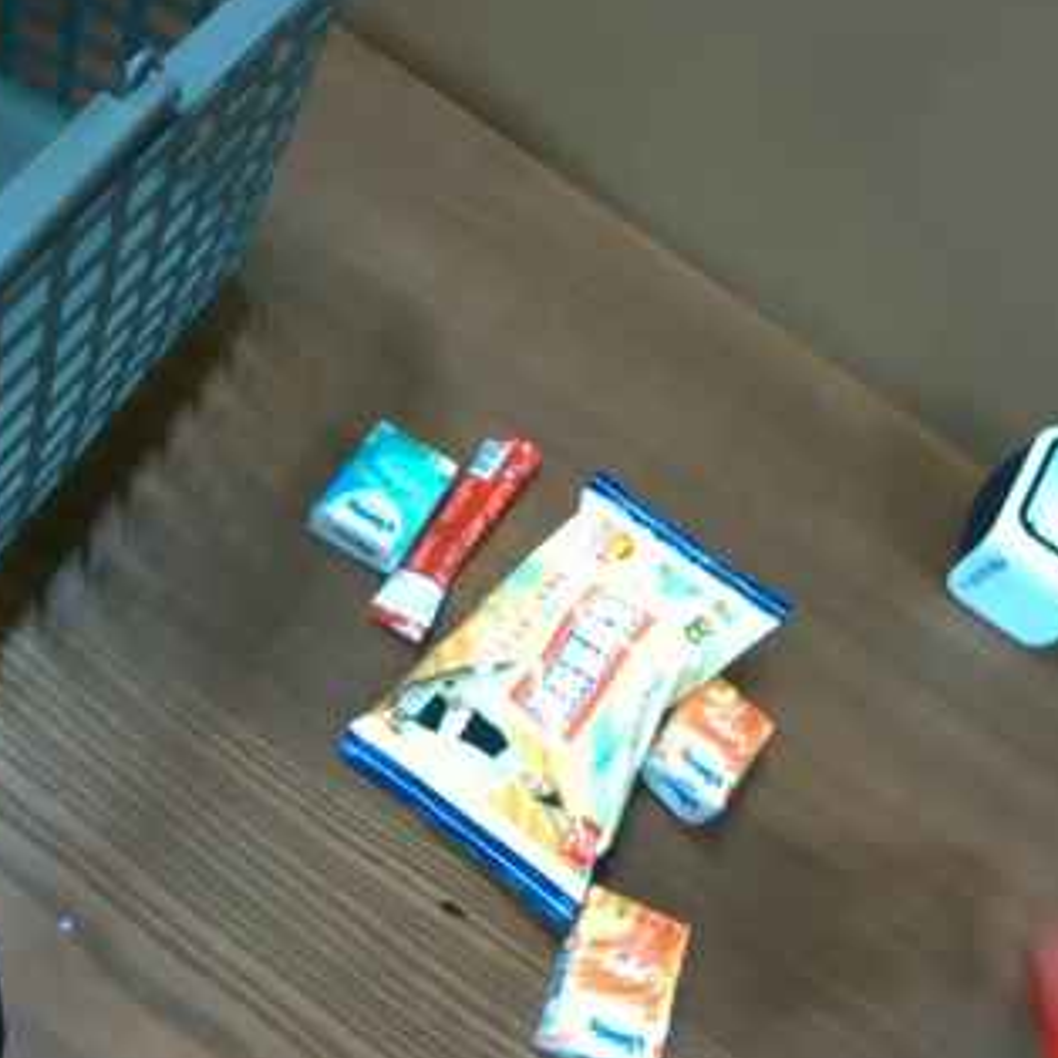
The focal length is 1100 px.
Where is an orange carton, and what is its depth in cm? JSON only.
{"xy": [621, 961], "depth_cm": 50.0}
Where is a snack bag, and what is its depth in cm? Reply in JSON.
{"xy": [510, 736], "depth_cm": 53.8}
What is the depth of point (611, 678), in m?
0.559
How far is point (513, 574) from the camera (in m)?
0.598
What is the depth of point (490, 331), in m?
0.705
